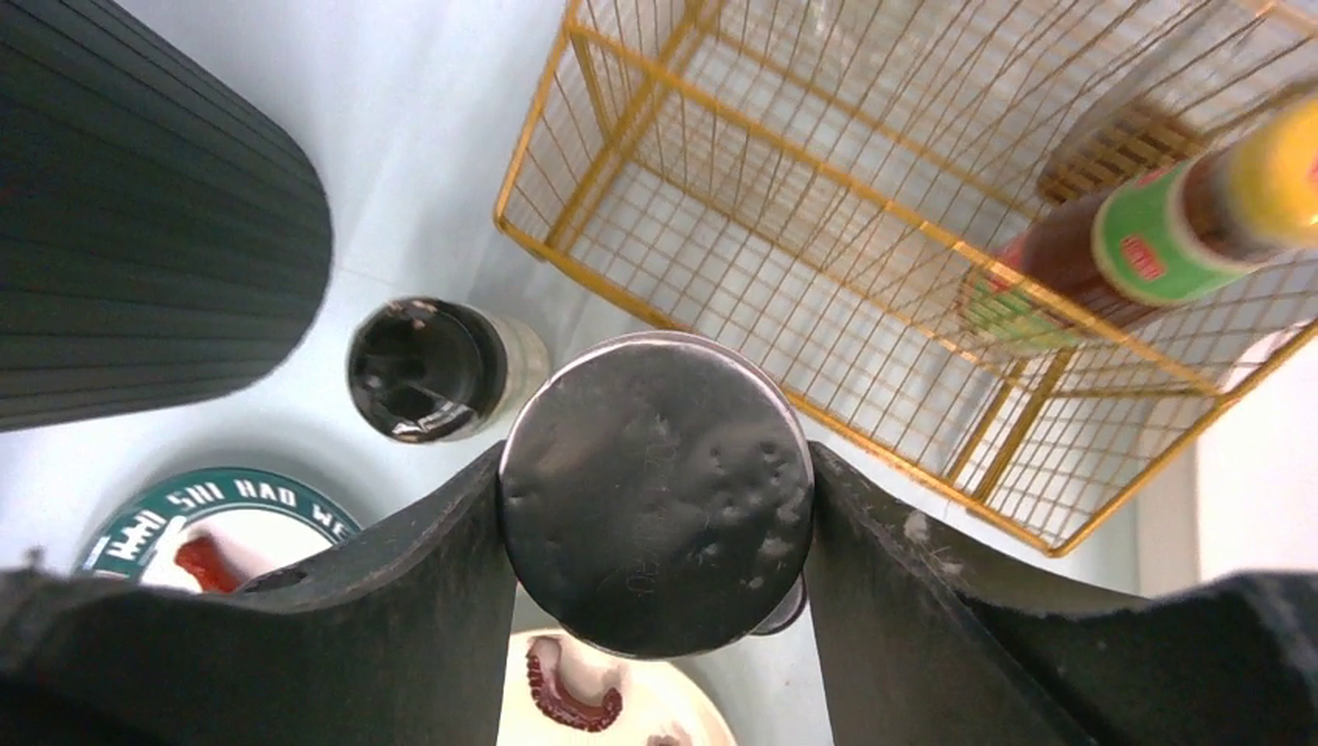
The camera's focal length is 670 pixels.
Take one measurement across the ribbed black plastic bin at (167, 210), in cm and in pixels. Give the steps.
Real size: about 16.3 cm
Edges: (165, 42), (165, 404)
Apparent size = 404 - 42 = 362 px
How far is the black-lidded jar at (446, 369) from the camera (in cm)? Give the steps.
Real size: about 5.7 cm
Edges: (429, 441), (462, 307)
Apparent size = sqrt((462 - 429)^2 + (441 - 307)^2) = 138 px
Distance from the camera = focal length * real size / apparent size = 670 * 5.7 / 138 = 27.7 cm
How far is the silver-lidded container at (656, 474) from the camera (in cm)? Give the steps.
Real size: about 5.6 cm
Edges: (655, 331), (655, 658)
Apparent size = 658 - 331 = 327 px
Distance from the camera = focal length * real size / apparent size = 670 * 5.6 / 327 = 11.5 cm
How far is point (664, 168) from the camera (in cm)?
37.3
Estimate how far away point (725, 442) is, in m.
0.11
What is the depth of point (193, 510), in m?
0.38
